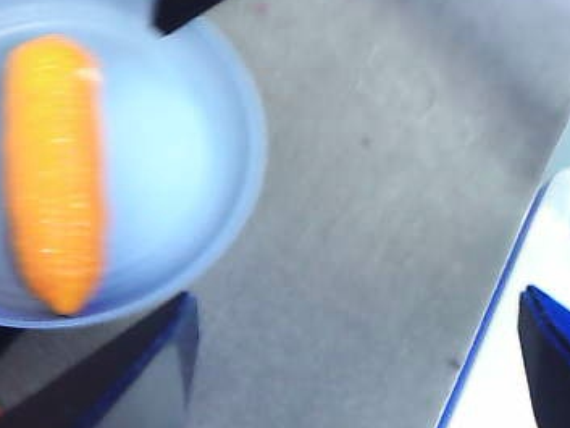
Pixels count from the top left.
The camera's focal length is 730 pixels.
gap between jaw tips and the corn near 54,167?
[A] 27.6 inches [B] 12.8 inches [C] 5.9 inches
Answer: [B] 12.8 inches
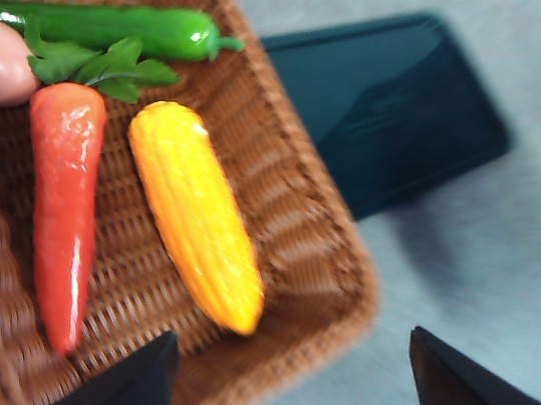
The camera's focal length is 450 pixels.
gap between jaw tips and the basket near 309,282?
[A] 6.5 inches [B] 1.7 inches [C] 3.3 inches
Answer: [A] 6.5 inches
